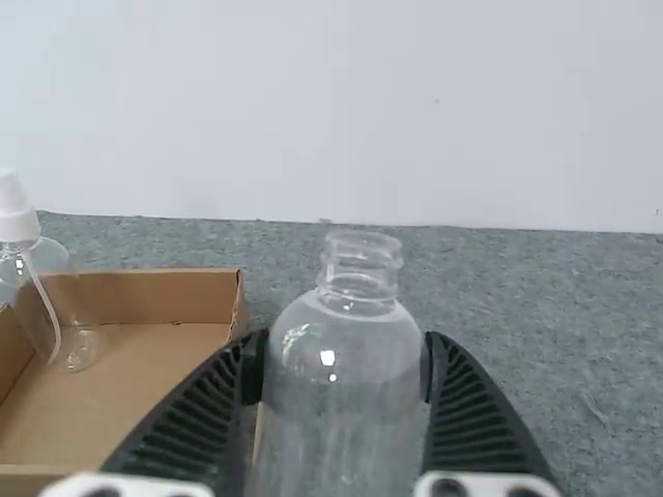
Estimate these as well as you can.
What is the depth value of the uncapped bottle near 342,312? Reply in plain English.
Answer:
Maybe 11.8 centimeters.
How far off is the surface at 543,114 from whoever took this picture? Reply in plain English.
Answer:
41.8 centimeters, roughly.
How much is the distance from the surface at 641,243 to the uncapped bottle near 342,312? Reply in plain English.
Answer:
About 45.8 centimeters apart.
Please tell me the depth of the surface at 176,474 as seen from the camera. Reply in plain English.
Answer:
7.9 centimeters, roughly.
I need to know which of the surface at 565,338 and the surface at 19,167 is farther from the camera. Reply in plain English.
Answer:
I think the surface at 19,167.
In this picture, how far from the camera is the surface at 641,243? Reply in plain English.
Answer:
About 46.5 centimeters.
